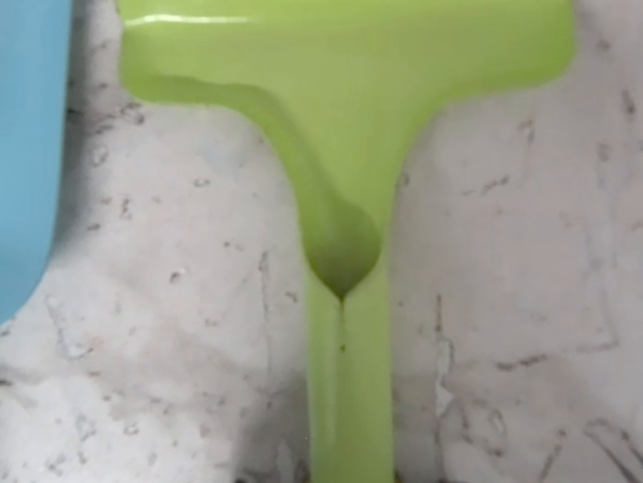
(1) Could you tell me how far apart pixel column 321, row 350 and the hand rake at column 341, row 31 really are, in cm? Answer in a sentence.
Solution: The straight-line distance between pixel column 321, row 350 and the hand rake at column 341, row 31 is 4.5 cm.
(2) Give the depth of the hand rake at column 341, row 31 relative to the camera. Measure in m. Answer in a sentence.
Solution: Seen from the camera, the hand rake at column 341, row 31 lies at a depth of 0.084 m.
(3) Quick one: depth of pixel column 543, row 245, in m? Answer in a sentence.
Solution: The estimated depth of pixel column 543, row 245 from the camera is 0.093 m.
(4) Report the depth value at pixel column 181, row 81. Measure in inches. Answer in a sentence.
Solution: The depth of pixel column 181, row 81 is 3.4 in.
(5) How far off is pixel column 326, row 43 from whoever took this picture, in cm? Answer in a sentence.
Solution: Along the camera's viewing axis, pixel column 326, row 43 is 8.4 cm out.
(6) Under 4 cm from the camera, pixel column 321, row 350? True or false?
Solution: False.
